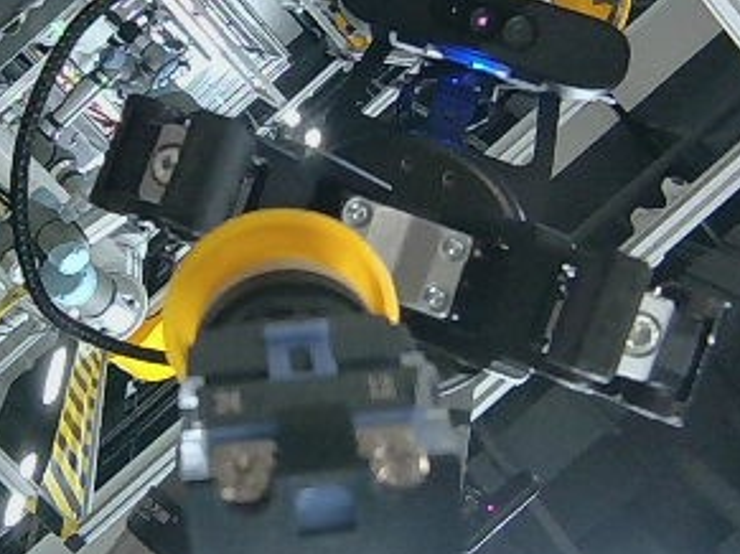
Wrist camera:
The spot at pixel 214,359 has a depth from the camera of 150 millimetres.
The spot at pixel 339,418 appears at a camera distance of 136 millimetres.
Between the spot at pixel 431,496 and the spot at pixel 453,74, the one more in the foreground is the spot at pixel 431,496.
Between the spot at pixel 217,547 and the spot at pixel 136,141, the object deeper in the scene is the spot at pixel 136,141.
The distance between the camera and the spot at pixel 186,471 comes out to 130 millimetres.
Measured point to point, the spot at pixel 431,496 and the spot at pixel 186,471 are 27 millimetres apart.
